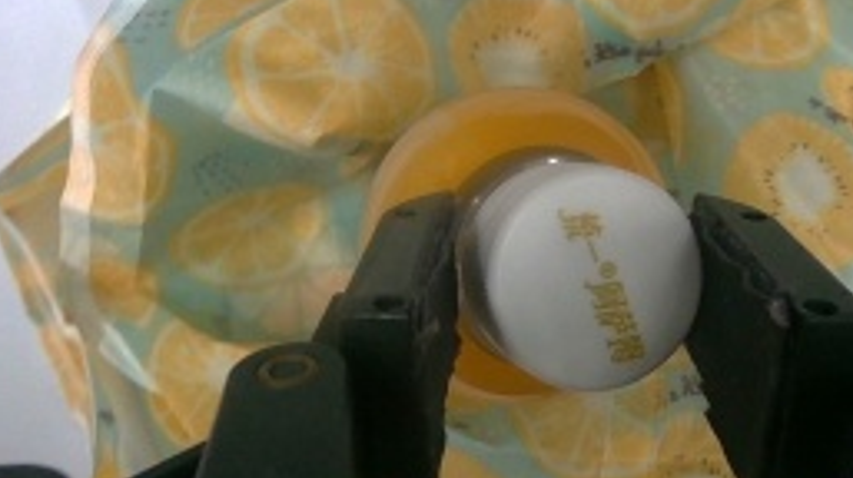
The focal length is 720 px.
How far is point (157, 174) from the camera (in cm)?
18.0
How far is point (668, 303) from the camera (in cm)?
9.1
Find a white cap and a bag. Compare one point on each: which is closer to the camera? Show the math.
White cap: pixel (579, 287), depth ≈ 8.9 cm
Bag: pixel (297, 74), depth ≈ 15.8 cm
Depths: 8.9 < 15.8
Closer to the camera: white cap
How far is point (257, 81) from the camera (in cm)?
15.6
